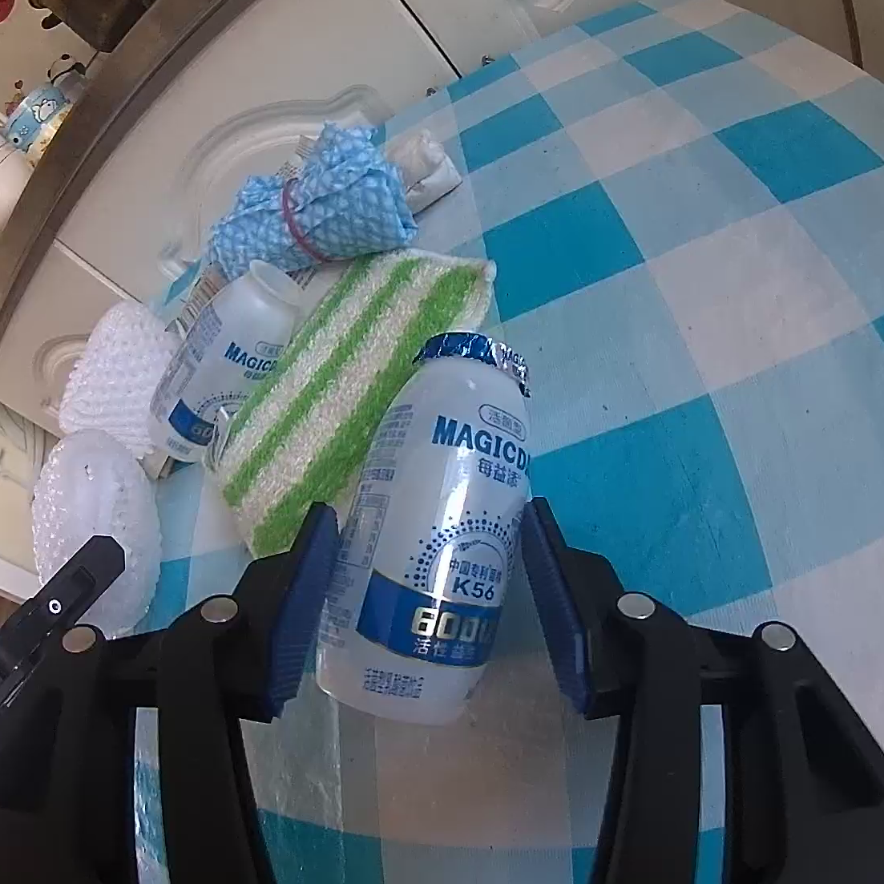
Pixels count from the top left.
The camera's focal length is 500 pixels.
[request] How wide does the hand have to open to take the slippery bottle at column 433, row 526? Use millimeters. Answer in a sentence.
[reply] My estimate is 38 mm.
[request] Is it the cloth at column 344, row 207 or the slippery bottle at column 433, row 526 that's farther from the camera? Answer in a sentence.
[reply] The cloth is further.
